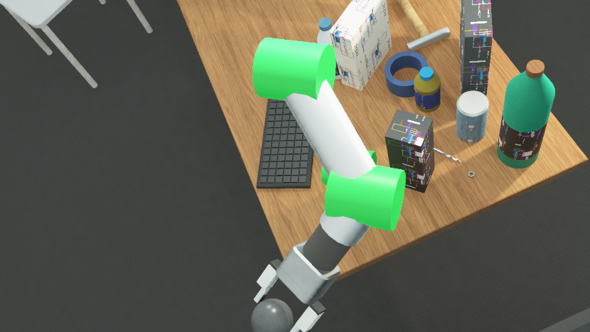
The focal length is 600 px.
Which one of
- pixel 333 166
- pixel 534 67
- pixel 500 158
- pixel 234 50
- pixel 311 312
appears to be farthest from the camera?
pixel 234 50

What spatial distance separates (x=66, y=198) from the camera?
2599 mm

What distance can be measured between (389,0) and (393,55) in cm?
23.0

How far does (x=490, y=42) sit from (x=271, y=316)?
2.275ft

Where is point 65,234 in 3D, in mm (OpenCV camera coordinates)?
(-957, 287, 2513)

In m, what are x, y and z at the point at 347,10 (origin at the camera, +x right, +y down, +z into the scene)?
(0.119, -0.355, 1.378)

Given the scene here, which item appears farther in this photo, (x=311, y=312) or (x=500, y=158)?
(x=500, y=158)

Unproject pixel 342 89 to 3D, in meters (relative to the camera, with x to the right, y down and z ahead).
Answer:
(0.121, -0.192, 1.522)

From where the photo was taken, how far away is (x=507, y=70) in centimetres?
144.4

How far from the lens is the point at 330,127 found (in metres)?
0.815

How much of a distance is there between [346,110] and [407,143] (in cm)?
34.2

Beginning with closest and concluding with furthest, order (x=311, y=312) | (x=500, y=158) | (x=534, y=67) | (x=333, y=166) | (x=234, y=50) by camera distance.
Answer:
(x=333, y=166), (x=311, y=312), (x=534, y=67), (x=500, y=158), (x=234, y=50)

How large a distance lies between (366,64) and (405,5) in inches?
9.24

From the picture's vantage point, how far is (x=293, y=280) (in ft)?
2.914

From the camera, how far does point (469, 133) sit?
1.335m

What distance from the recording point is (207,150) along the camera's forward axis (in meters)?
2.556

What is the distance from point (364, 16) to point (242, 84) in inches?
15.73

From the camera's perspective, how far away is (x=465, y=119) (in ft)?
4.239

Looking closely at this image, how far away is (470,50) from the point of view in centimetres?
122.4

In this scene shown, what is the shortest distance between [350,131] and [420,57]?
710 millimetres

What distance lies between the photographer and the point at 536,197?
84.60 inches

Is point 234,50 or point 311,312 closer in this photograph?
point 311,312
